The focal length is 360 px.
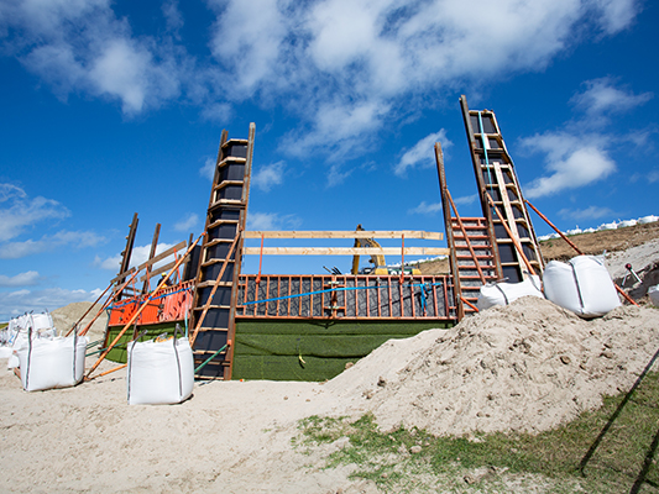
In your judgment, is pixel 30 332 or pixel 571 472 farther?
pixel 30 332

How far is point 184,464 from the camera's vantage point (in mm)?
4294

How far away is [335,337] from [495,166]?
700 centimetres

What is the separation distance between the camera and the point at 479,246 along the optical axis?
32.6 ft

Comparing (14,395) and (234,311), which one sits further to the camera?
(234,311)

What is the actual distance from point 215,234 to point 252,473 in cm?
706

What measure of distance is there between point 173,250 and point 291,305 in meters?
4.30

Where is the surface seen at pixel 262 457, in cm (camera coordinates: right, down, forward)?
(-84, 264, 441)

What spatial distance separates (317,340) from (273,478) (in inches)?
197

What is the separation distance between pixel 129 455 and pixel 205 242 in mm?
6023

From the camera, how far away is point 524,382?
4.67 metres

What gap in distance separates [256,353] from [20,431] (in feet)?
15.2

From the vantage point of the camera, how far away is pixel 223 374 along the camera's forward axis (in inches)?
344

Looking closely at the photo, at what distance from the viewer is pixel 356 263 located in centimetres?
1533

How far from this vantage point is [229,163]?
34.6 ft

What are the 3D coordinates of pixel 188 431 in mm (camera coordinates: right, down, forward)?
(-2130, 2789, 5296)

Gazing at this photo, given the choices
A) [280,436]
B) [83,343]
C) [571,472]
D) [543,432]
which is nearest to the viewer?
[571,472]

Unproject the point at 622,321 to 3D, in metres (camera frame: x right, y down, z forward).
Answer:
(4.38, 1.13, 5.45)

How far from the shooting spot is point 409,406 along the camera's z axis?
16.6 feet

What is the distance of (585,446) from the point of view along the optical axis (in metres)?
3.60

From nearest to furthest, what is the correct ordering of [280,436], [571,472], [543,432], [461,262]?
[571,472]
[543,432]
[280,436]
[461,262]

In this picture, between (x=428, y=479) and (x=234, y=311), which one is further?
(x=234, y=311)

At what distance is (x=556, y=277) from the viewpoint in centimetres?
626
